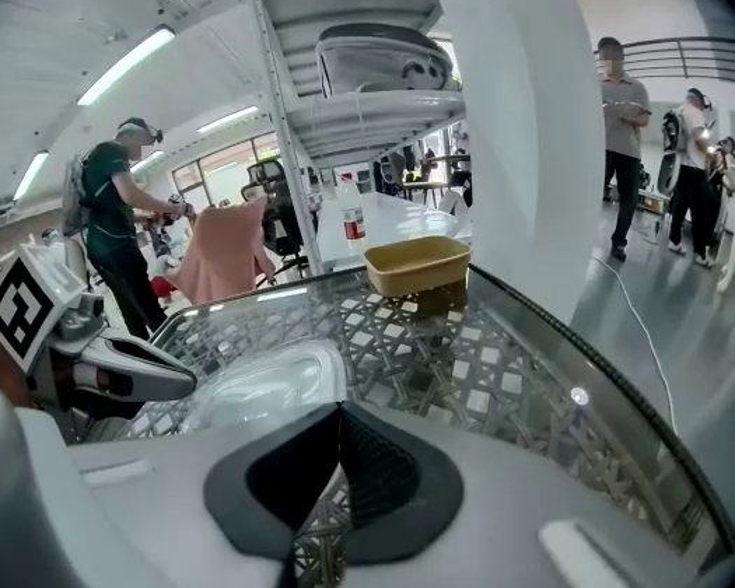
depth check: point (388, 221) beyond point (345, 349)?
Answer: Yes
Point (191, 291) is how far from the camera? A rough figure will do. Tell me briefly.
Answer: The camera is 106 centimeters from point (191, 291).
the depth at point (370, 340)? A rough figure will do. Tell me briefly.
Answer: Its depth is about 25 centimeters.
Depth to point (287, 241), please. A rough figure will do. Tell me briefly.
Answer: Roughly 181 centimeters.
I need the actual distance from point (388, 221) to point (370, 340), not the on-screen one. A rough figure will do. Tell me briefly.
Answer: It's about 73 centimeters.
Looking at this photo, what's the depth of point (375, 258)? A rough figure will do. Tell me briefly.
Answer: Around 37 centimeters.
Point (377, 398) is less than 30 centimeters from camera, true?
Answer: Yes
